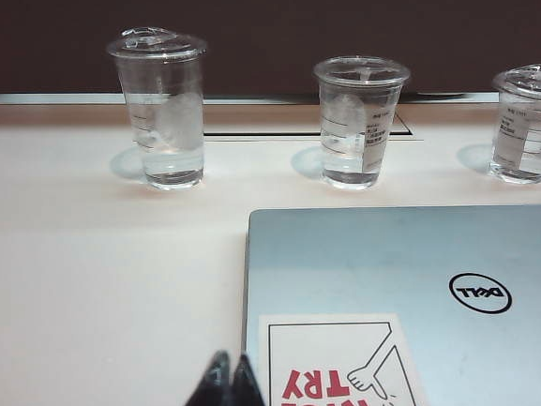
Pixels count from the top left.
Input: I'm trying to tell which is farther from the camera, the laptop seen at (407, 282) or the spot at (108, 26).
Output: Farther: the spot at (108, 26)
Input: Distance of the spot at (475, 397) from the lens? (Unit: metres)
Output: That's 0.233 m.
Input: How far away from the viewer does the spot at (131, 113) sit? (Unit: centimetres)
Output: Approximately 43.3 cm.
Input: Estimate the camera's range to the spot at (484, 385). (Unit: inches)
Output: The camera is 9.4 in from the spot at (484, 385).
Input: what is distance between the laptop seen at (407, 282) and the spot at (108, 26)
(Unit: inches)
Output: About 23.0 in, straight-line.
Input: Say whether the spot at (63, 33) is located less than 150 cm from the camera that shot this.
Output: Yes
